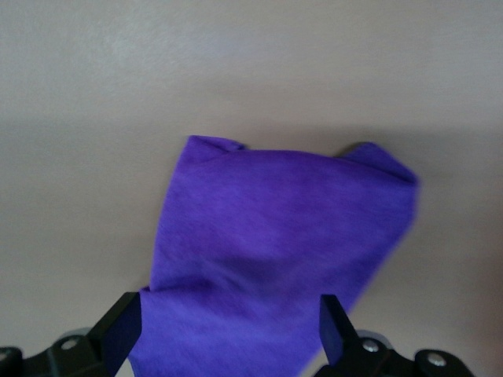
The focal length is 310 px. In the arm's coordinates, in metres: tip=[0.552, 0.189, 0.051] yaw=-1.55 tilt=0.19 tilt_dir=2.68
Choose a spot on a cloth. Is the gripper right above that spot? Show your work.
Cloth: pixel (266, 231)
Spot straight below the gripper: (241, 262)
Gap right in the image ≈ 0.016 m
Gap up in the image ≈ 0.023 m
Image right, in the arm's axes = (cos(yaw), sin(yaw)) = (cos(-1.55), sin(-1.55)) = (0.021, -1.000)
Image up, in the arm's axes = (-sin(yaw), cos(yaw)) = (1.000, 0.021)
Move = gap right × image right + gap up × image up = 0.016 × (0.021, -1.000) + 0.023 × (1.000, 0.021) = (0.023, -0.016) m
Goal = tip + move = (0.552, 0.189) + (0.023, -0.016) = (0.575, 0.173) m
Distance to move = √(0.023² + (-0.016)²) = 0.028 m
Lined up (within 0.02 m)? 0.028 ≥ 0.02, so no
